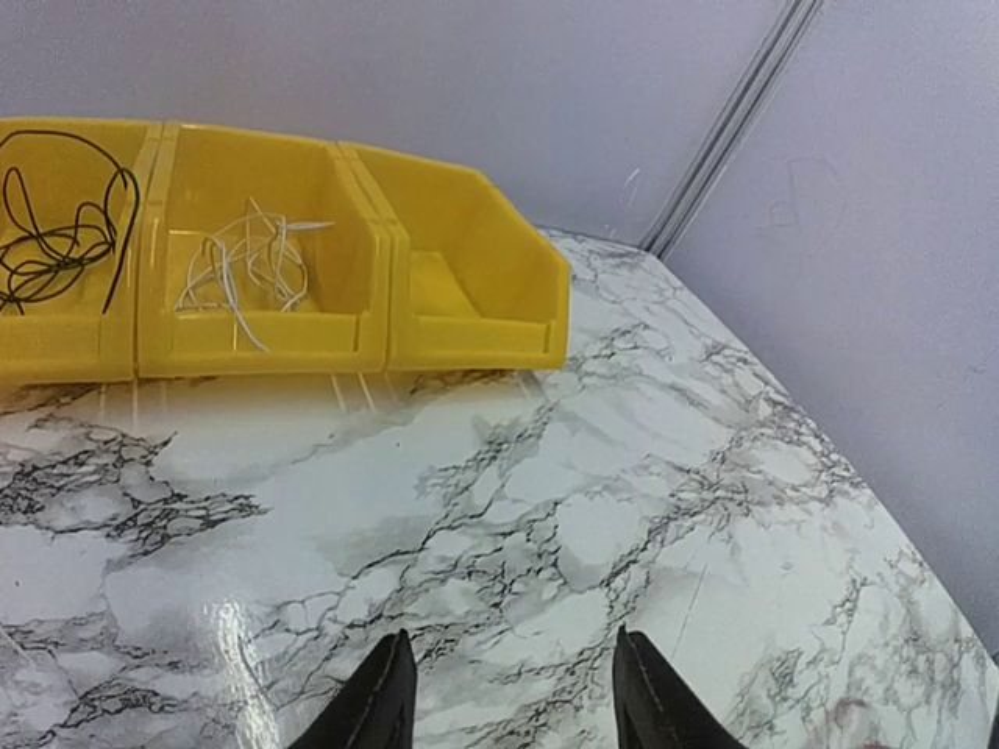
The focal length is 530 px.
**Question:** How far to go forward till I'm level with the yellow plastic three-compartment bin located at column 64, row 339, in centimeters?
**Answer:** approx. 9 centimeters

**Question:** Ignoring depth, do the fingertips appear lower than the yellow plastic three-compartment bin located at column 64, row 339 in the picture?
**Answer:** yes

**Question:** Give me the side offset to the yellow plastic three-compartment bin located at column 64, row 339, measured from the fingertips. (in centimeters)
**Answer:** left 18 centimeters

